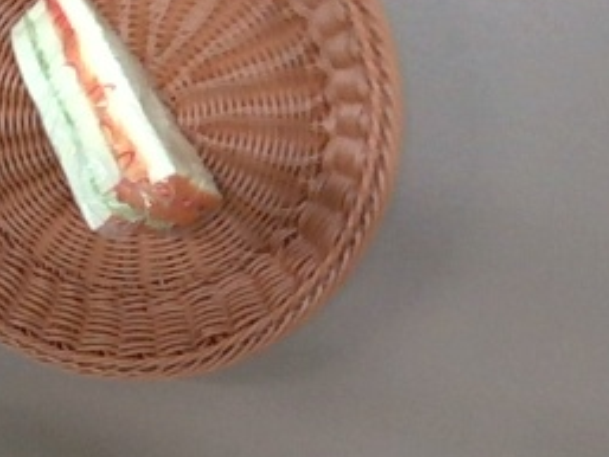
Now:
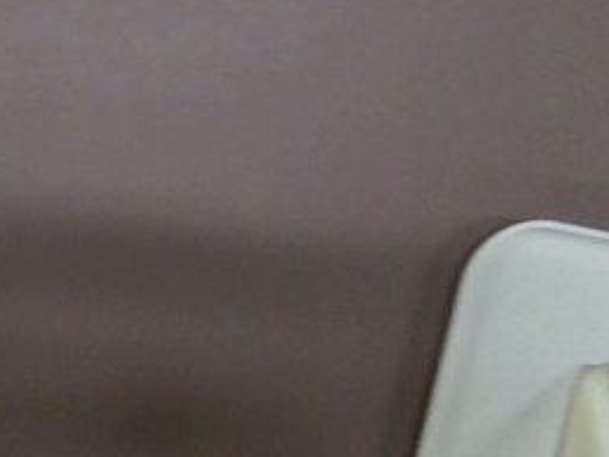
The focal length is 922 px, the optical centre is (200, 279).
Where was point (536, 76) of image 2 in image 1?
out of view
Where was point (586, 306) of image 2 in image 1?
out of view
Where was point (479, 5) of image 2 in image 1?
out of view
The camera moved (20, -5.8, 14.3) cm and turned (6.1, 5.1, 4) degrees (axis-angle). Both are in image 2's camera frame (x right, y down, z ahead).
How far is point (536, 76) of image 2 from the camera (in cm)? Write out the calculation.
Match in image 1: out of view, so can't triangulate
Depth ≈ 39.9 cm
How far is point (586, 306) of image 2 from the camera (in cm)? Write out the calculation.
Match in image 1: out of view, so can't triangulate
Depth ≈ 41.7 cm
